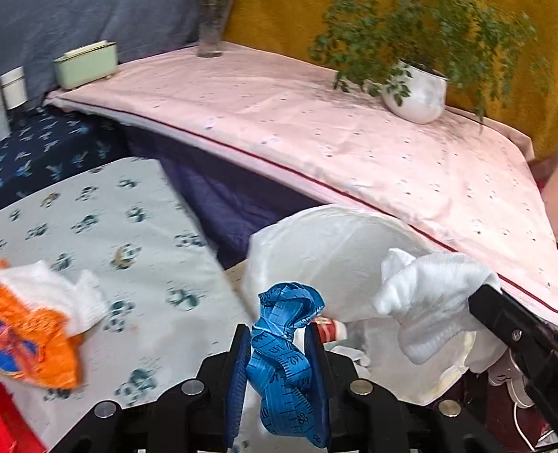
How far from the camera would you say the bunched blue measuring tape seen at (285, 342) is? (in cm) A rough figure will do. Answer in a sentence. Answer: The bunched blue measuring tape seen at (285, 342) has a depth from the camera of 11 centimetres.
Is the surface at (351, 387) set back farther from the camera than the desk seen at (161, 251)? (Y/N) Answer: N
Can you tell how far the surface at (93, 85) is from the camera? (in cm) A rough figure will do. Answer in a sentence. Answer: The camera sees the surface at (93, 85) at a depth of 65 centimetres.
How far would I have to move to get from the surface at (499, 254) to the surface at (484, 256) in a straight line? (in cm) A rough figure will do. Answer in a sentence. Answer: The 3D distance between the surface at (499, 254) and the surface at (484, 256) comes to 3 centimetres.
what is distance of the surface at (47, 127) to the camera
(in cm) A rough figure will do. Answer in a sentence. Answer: The z-distance from the camera to the surface at (47, 127) is 63 centimetres.
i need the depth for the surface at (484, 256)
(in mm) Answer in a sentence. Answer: Relative to the camera, the surface at (484, 256) sits at a depth of 315 millimetres.
